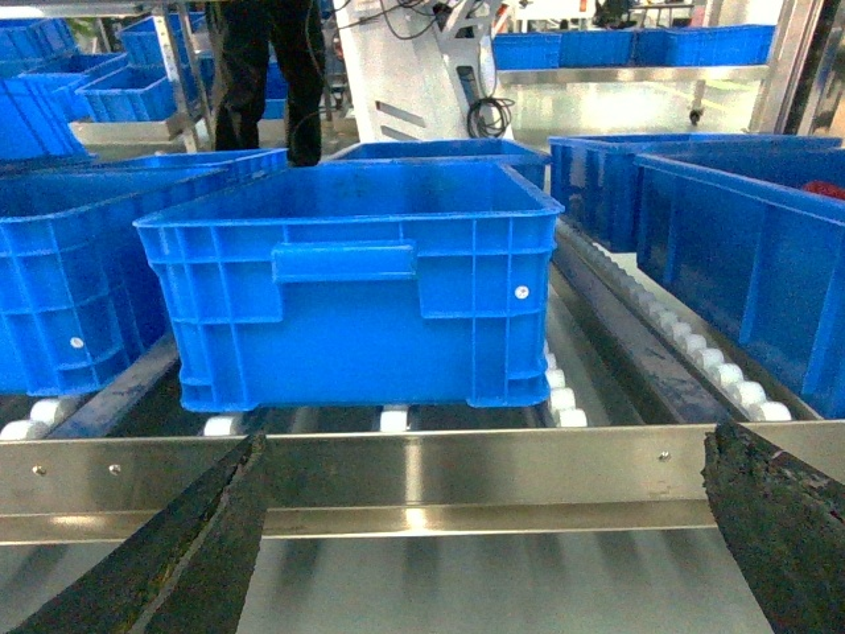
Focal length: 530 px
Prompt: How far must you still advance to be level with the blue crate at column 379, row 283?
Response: 28.4 centimeters

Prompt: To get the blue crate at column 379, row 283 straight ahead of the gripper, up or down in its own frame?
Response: down

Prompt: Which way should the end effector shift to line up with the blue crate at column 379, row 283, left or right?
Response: left

